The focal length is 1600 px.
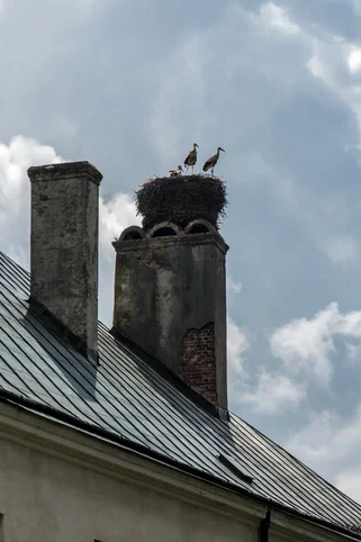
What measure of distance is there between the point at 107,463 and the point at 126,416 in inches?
84.1

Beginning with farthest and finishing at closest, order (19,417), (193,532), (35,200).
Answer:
(35,200), (193,532), (19,417)

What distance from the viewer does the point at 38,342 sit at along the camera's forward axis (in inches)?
784

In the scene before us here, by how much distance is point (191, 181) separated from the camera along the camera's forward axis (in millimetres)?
29541

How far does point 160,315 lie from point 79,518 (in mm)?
11146

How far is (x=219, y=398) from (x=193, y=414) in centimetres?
278

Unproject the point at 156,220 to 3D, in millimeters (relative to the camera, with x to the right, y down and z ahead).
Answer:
(-430, -911, 29126)

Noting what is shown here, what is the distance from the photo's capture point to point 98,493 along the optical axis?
17.2 meters

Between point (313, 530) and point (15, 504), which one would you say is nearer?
point (15, 504)

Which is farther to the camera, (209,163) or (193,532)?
(209,163)

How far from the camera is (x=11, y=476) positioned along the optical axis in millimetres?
15646

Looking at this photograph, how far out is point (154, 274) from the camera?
2816 cm

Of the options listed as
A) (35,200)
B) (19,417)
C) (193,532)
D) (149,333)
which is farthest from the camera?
(149,333)

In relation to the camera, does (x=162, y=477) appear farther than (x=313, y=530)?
No

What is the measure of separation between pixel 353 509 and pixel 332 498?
700mm

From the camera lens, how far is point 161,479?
18245 mm

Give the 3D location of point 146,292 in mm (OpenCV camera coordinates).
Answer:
(-592, 385, 28101)

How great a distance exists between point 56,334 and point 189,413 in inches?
122

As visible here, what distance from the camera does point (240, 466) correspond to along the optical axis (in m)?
22.2

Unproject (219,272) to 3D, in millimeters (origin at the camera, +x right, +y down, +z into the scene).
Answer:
(702, 30, 28527)

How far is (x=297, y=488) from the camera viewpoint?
2417 cm

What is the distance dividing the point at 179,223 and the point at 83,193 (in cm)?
606

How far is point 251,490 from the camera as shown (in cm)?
2043
